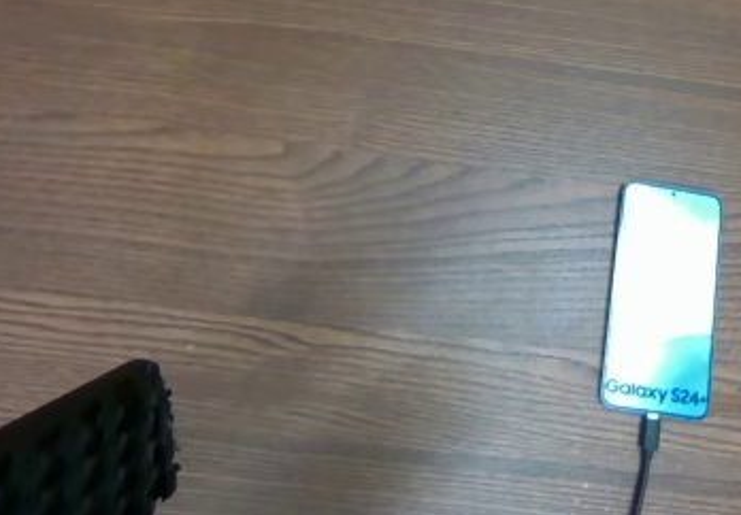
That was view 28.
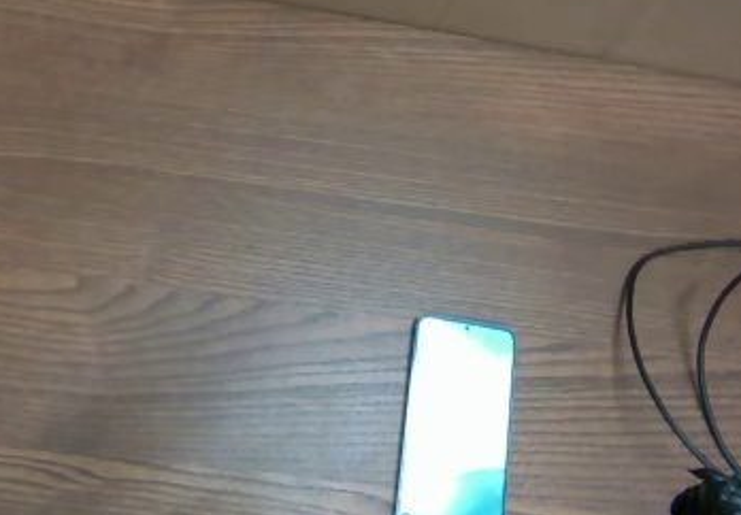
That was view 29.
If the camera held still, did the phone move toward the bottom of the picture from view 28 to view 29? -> Yes.
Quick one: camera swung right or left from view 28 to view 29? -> Right.
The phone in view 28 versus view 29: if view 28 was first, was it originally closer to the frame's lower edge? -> No.
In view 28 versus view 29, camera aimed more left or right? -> Left.
